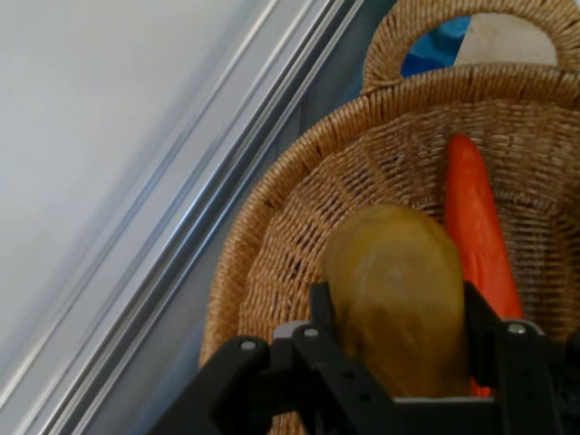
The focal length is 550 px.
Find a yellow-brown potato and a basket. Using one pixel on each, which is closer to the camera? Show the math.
Yellow-brown potato: pixel (391, 266), depth ≈ 15.7 cm
Basket: pixel (375, 151), depth ≈ 31.8 cm
Compare the depths: 15.7 < 31.8
Answer: yellow-brown potato
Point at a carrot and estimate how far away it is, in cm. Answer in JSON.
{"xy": [472, 221], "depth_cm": 29.3}
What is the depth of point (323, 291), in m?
0.171
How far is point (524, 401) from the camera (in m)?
0.100
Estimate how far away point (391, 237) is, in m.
0.162
